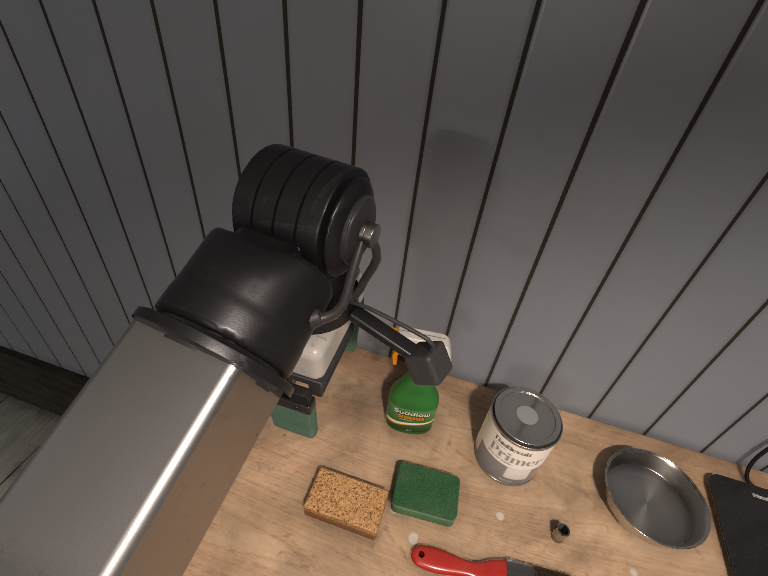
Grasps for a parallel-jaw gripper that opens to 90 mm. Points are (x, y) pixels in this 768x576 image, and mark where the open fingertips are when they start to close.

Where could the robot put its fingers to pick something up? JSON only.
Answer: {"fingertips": [[547, 523], [569, 548]]}

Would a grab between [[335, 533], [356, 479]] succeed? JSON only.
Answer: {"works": true}

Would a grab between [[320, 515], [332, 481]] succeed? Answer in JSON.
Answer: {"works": false, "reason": "too_narrow"}

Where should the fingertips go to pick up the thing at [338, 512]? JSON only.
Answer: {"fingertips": [[317, 529], [333, 469]]}

